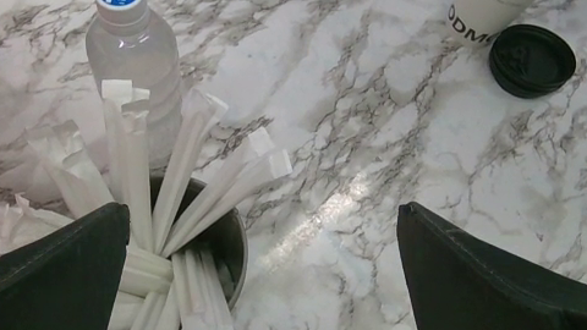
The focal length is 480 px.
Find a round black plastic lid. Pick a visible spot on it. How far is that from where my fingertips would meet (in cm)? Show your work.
Where the fingertips would meet: at (260, 212), depth ≈ 14.9 cm
Round black plastic lid: at (531, 61), depth ≈ 56.1 cm
Ahead = object depth − fingertip depth = 56.1 − 14.9 = 41.2 cm
Right of the fingertips ≈ 30.2 cm
Down from the fingertips ≈ -12.6 cm
Total distance = √(ahead² + right² + down²) = √(41.2² + 30.2² + (-12.6)²) = 52.6 cm
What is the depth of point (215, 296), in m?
0.268
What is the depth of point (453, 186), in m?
0.502
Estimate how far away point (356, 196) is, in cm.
48.1
